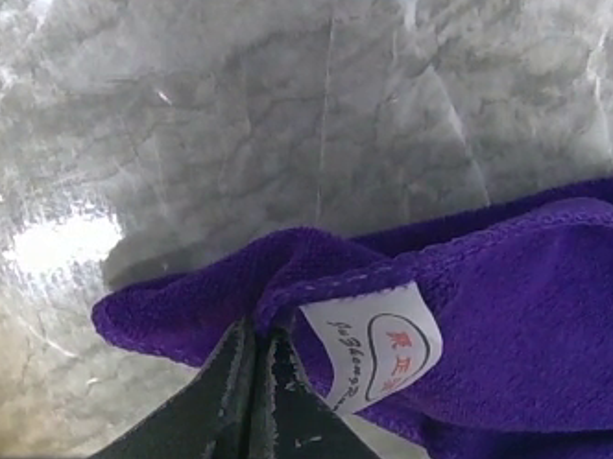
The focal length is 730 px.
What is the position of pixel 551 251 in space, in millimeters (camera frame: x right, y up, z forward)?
(58, -5, 174)

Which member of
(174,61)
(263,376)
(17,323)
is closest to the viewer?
(263,376)

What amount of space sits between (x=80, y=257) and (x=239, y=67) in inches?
2.27

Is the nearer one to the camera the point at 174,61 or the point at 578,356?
the point at 174,61

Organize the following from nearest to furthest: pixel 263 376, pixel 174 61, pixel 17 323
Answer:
pixel 263 376 < pixel 174 61 < pixel 17 323

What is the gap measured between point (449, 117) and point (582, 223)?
0.039 m

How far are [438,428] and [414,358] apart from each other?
59 millimetres

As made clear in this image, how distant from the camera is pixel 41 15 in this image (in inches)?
5.70

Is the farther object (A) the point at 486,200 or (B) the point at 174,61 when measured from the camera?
(A) the point at 486,200

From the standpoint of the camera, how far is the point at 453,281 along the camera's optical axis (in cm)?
16.6

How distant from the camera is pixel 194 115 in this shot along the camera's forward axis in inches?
6.23

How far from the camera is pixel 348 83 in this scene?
0.527 ft

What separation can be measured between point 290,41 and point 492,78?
0.153ft

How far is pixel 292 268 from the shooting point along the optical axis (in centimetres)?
15.5

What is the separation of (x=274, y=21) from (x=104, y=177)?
0.051 metres

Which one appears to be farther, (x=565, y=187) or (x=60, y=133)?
(x=565, y=187)

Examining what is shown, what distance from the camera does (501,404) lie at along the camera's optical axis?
0.194 meters

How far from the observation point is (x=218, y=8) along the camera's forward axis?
150 millimetres

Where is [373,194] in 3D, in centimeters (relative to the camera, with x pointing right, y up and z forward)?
(1.6, 0.8, 17.3)

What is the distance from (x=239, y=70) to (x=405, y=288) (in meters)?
0.058

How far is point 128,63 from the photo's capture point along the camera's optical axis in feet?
0.497

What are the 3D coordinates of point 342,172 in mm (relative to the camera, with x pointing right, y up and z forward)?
(8, 13, 169)

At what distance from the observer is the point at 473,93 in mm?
166
